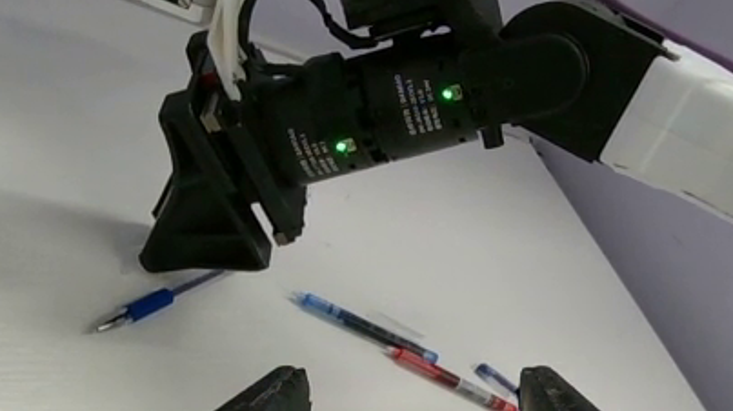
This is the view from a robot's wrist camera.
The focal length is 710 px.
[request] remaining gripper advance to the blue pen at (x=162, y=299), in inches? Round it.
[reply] It's 7 inches.
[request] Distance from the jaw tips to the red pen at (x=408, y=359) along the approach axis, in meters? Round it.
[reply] 0.21 meters ahead.
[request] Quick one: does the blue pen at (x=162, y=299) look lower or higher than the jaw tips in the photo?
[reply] The blue pen at (x=162, y=299) is higher in the photo.
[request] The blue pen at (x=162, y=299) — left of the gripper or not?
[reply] Yes
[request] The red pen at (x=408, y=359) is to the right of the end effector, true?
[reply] No
